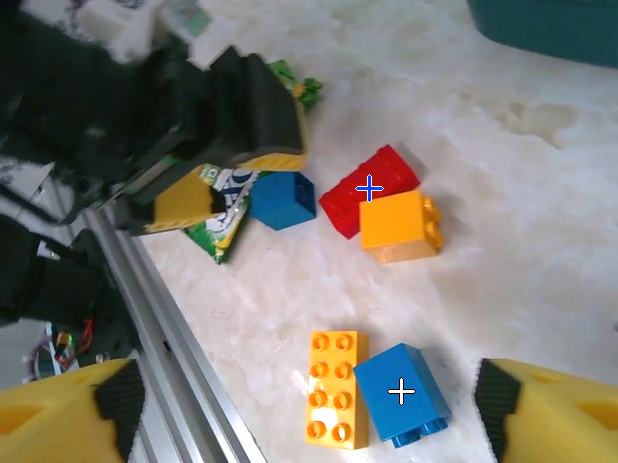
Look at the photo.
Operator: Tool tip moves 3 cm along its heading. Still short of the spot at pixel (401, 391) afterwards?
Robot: yes
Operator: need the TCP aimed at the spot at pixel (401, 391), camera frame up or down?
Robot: down
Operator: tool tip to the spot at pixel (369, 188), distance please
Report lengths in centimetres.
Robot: roughly 17.9 cm
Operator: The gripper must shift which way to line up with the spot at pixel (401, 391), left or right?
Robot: right
